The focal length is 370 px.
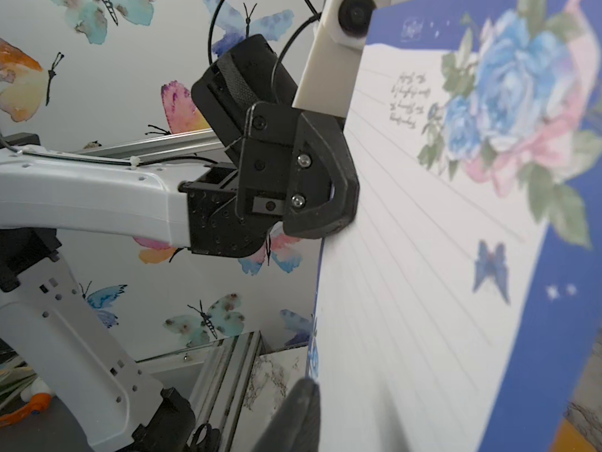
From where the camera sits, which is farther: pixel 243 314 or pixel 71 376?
pixel 243 314

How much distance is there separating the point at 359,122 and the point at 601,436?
1.766 ft

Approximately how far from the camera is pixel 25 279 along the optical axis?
0.406 meters

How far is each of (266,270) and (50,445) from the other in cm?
39.7

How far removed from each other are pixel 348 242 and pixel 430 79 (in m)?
0.078

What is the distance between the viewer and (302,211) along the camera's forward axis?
0.195 meters

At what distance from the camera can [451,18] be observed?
78 mm

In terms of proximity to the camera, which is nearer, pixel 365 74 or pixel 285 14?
pixel 365 74

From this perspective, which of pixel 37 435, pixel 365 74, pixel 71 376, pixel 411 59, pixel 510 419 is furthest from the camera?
pixel 37 435

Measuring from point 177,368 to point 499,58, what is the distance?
82.1 cm

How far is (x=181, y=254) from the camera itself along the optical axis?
76.1 centimetres

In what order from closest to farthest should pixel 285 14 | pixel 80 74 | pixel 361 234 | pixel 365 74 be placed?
1. pixel 361 234
2. pixel 365 74
3. pixel 285 14
4. pixel 80 74

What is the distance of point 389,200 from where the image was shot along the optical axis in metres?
0.106

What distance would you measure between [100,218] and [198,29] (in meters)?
0.390

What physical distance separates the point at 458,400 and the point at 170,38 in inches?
26.48

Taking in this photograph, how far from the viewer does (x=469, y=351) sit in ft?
0.191

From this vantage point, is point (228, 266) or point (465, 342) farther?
point (228, 266)

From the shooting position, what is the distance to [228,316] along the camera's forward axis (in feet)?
2.654

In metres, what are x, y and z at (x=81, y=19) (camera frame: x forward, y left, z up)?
(0.614, 0.317, 0.290)

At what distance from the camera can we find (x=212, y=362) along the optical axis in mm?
773

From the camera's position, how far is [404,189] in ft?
0.309

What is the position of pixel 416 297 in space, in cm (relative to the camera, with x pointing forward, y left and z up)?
(8.0, -2.6, -1.5)

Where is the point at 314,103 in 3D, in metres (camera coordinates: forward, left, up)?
(0.218, -0.009, 0.067)
